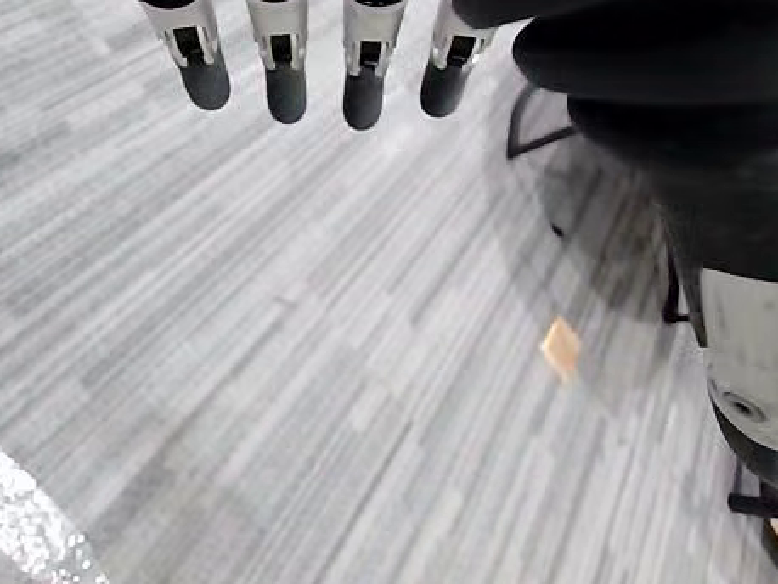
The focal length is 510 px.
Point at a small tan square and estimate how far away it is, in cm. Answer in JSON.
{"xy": [563, 342], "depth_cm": 100.8}
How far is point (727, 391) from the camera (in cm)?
10.5
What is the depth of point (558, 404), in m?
0.950
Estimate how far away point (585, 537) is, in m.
0.909
